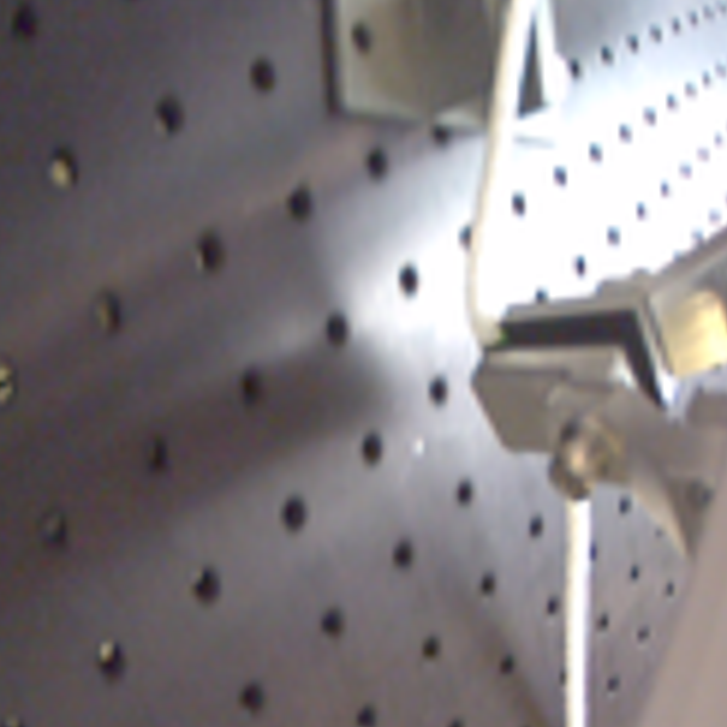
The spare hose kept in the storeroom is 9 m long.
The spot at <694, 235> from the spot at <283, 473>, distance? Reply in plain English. Close to 21.9 cm.
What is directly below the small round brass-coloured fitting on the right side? A thin, pale, straight cord or rod is directly below it.
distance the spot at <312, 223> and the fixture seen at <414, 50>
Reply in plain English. About 4.8 cm.
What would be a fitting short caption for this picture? Close-up inside a metal workspace
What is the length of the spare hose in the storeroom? 9 m
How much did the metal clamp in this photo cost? Can't tell from the photo
